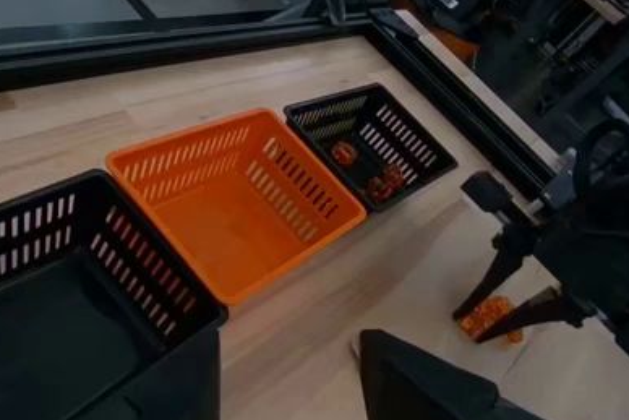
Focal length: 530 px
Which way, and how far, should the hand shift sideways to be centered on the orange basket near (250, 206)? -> 1.3cm left
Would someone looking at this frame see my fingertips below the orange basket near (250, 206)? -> yes
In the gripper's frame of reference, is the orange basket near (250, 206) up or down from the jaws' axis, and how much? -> 4.2cm down
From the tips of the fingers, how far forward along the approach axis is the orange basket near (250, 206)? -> ~30.5cm
